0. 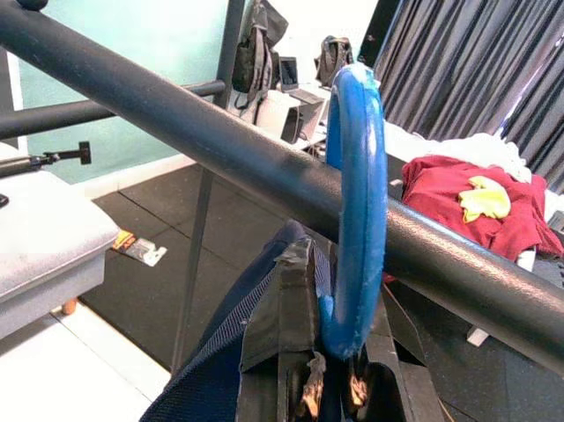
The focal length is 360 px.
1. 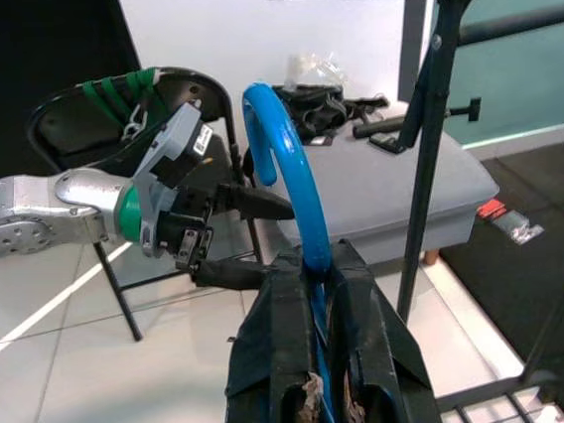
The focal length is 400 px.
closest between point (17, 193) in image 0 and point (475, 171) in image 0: point (17, 193) in image 0
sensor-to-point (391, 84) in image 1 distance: 1.272 metres
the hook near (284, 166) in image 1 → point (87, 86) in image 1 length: 0.800 metres
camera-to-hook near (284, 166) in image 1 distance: 0.087 metres
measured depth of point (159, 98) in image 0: 0.119 metres
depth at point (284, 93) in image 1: 1.129 metres
